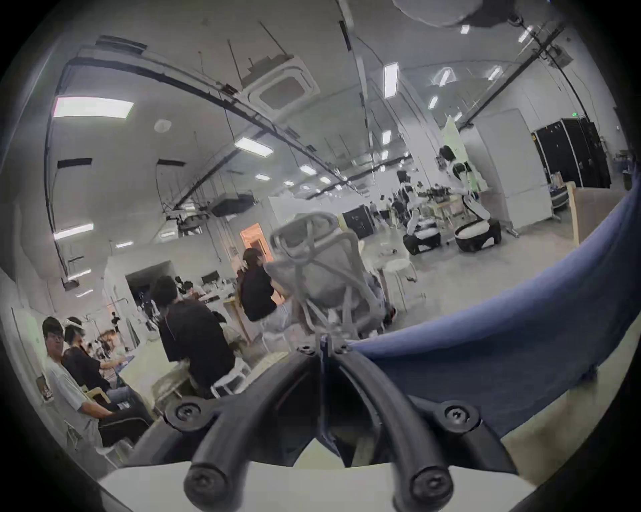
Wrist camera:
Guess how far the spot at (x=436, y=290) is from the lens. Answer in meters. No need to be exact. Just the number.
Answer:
1.8
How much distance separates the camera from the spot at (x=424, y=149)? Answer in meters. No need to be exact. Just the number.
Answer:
4.3
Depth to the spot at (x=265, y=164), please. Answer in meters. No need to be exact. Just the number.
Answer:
6.5
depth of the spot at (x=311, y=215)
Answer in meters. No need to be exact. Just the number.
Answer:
0.9
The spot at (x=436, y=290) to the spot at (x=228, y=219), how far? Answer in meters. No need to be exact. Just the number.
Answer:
7.4
